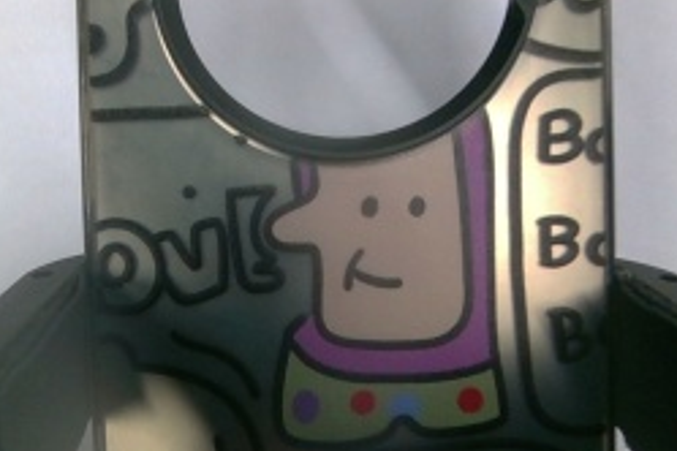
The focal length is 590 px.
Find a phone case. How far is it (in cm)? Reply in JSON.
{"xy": [349, 123], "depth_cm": 12.5}
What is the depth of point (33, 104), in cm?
13.1
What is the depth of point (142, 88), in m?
0.08
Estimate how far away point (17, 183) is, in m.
0.13
